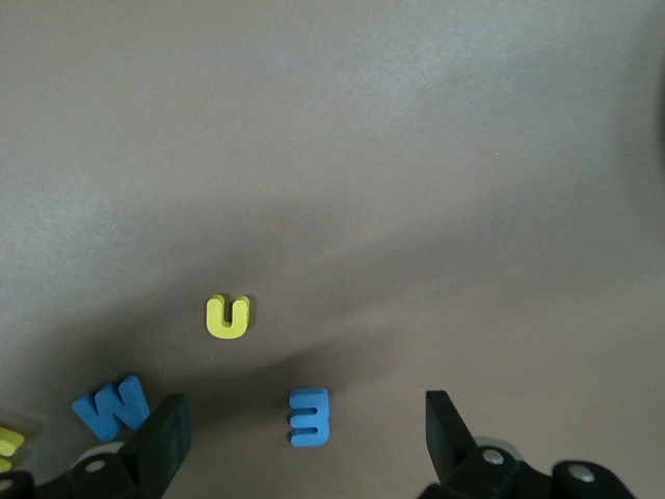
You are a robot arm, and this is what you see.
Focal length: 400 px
depth to the small blue three-pronged letter at pixel (310, 416) = 24.8 cm
the small blue three-pronged letter at pixel (310, 416) width (real) = 2.5 cm
